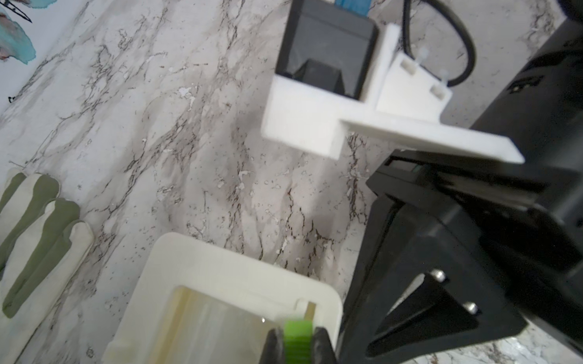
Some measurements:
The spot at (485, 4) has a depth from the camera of 0.243 meters.
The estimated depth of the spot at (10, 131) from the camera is 0.283 meters.
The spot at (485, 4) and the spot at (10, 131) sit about 0.488 meters from each other.
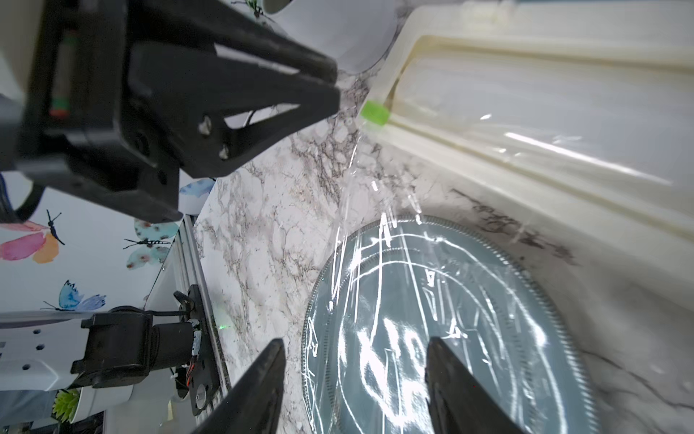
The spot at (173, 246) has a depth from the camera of 0.614 meters.
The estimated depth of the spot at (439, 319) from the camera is 0.193 meters.
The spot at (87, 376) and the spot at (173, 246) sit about 0.369 meters from each other.
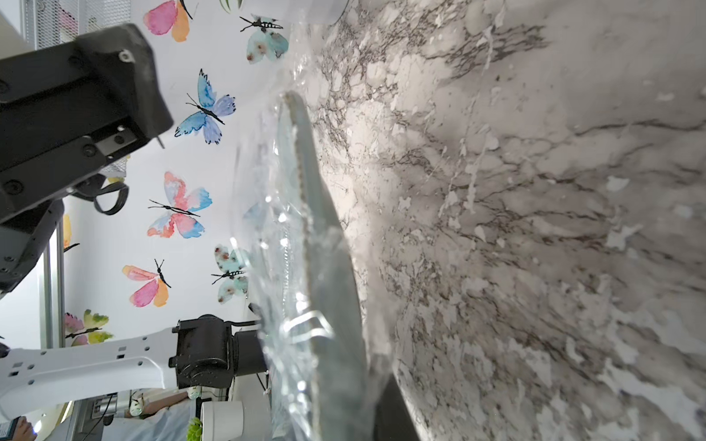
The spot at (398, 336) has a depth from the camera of 0.236 meters.
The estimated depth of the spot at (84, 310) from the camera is 0.639 meters.
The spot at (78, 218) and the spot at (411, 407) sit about 0.717 meters from each other.
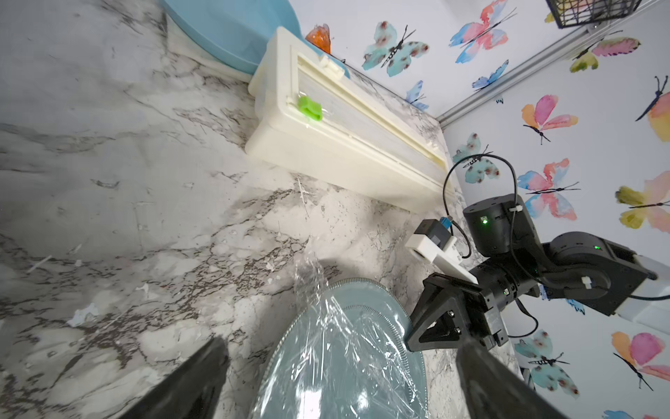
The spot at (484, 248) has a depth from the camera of 0.299 meters.
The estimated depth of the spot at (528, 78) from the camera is 0.643 meters.
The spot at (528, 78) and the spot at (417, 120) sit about 0.341 meters from each other.
